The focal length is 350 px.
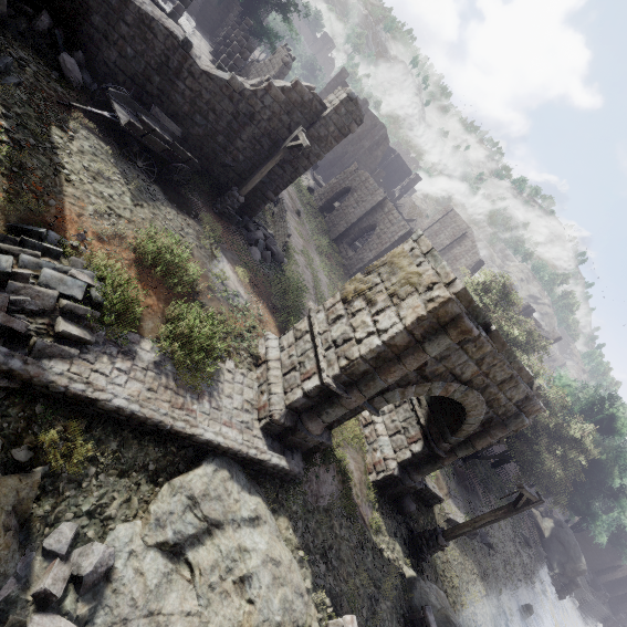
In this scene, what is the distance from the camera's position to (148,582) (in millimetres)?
6013

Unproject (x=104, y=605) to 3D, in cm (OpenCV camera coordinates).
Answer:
(-323, 452, 566)

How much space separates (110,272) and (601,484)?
37.5 metres

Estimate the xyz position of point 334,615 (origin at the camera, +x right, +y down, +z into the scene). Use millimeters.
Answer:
(494, 6891, 8270)

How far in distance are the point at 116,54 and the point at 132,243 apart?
7.91 meters

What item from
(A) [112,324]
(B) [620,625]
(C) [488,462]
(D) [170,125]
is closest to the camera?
(A) [112,324]

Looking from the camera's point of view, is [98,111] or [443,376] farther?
[98,111]

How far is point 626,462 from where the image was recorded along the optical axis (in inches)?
1087

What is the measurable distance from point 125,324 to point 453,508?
18427 mm

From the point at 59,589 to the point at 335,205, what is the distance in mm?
37403

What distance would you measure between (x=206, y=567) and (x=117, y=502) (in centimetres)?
209

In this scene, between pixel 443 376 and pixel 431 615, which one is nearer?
pixel 443 376

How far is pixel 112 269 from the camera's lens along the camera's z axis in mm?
7835

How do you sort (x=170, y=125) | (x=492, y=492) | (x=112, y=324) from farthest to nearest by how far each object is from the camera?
(x=492, y=492) > (x=170, y=125) > (x=112, y=324)

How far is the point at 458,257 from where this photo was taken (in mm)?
45900

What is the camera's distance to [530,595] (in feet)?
81.1

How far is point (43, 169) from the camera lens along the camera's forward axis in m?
7.83

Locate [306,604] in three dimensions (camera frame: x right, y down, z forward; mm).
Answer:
(-133, 6375, 7945)

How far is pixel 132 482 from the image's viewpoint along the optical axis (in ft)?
21.7

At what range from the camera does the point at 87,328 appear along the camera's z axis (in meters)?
6.97

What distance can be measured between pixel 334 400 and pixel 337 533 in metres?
4.01

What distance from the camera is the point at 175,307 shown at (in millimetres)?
9165

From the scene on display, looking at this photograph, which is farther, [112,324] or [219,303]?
[219,303]
